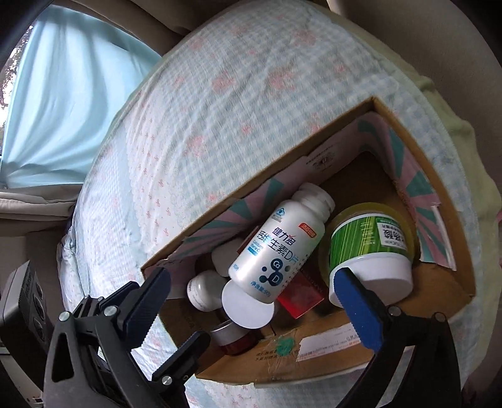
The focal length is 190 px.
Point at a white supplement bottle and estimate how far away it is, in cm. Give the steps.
Position in the image: (288, 237)
Edge pixels: (263, 224), (307, 258)
Span in the image = √((307 - 263)² + (258 - 224)²) = 56 px
Real span ≈ 4.6 cm
Depth = focal length × real span / span in the image = 190 × 4.6 / 56 = 15.6 cm
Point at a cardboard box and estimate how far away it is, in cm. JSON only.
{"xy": [272, 360], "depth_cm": 16.0}
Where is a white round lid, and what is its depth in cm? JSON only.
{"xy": [248, 312], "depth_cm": 20.4}
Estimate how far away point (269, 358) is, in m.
0.17
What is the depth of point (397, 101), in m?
0.15
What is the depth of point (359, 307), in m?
0.08
